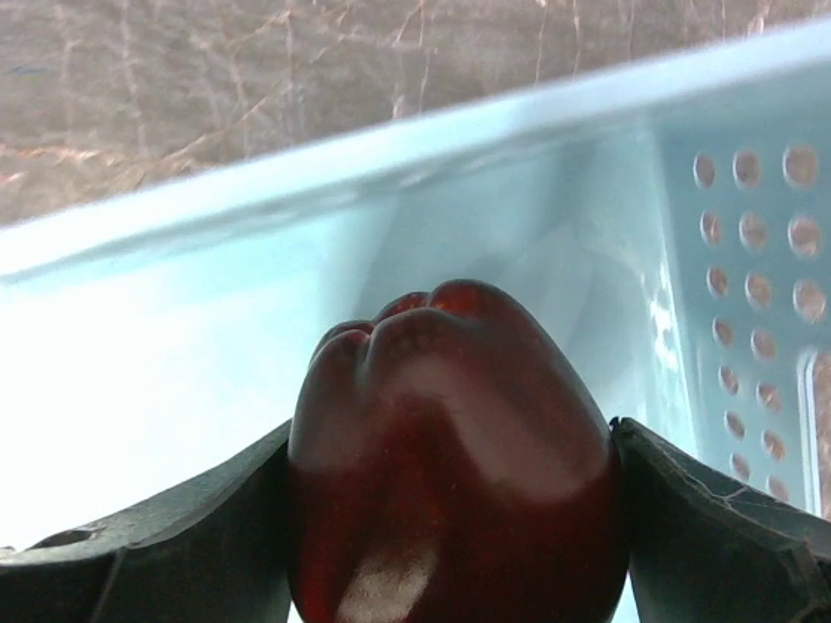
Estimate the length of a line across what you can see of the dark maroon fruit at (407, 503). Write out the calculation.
Real size ≈ 6.6 cm
Edge pixels: (290, 530), (614, 456)
Size in pixels = √((614 - 290)² + (530 - 456)²) = 332 px
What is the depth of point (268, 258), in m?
0.152
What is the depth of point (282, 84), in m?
0.145
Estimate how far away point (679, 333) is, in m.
0.180
